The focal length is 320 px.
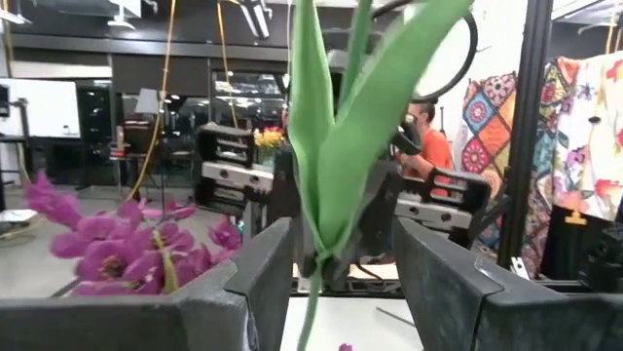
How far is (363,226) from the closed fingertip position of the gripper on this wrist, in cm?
5.9

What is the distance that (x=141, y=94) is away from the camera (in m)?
4.161

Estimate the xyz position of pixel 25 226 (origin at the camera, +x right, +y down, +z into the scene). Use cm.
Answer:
(-297.5, 49.4, 321.1)

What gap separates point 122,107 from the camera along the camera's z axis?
4.266m

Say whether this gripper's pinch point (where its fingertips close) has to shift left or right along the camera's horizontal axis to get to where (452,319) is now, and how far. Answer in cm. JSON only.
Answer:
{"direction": "right", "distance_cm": 2.1}

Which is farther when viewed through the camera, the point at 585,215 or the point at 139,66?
the point at 139,66

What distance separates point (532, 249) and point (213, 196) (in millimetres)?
3266

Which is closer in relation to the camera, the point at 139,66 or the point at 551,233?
the point at 551,233

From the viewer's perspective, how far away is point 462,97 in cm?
368.5

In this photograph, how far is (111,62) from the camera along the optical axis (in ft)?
13.822

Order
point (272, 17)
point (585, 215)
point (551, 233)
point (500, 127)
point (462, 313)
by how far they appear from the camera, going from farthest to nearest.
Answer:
point (272, 17) → point (500, 127) → point (551, 233) → point (585, 215) → point (462, 313)

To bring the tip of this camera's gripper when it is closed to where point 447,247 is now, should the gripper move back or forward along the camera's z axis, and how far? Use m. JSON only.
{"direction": "back", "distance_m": 0.028}

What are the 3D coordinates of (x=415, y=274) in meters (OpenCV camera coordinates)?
(0.028, 0.027, 0.088)

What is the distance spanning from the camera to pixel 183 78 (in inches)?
167.91

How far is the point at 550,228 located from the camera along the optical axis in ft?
8.425

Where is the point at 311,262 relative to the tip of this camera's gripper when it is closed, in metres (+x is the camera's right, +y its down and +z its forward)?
(-0.011, 0.016, 0.021)

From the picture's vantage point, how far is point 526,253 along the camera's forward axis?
2807 millimetres

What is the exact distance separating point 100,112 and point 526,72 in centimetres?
498.7

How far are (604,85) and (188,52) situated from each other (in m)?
4.353

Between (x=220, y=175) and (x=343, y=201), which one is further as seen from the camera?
(x=220, y=175)

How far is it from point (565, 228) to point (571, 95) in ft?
3.378

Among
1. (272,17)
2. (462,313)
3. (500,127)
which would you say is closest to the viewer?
(462,313)

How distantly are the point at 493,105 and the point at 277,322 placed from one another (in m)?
3.697

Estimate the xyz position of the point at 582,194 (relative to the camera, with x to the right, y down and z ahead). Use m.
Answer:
(1.982, 0.117, 2.307)

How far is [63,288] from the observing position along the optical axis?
2280mm

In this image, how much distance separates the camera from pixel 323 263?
129 millimetres

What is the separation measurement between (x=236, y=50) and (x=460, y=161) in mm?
3211
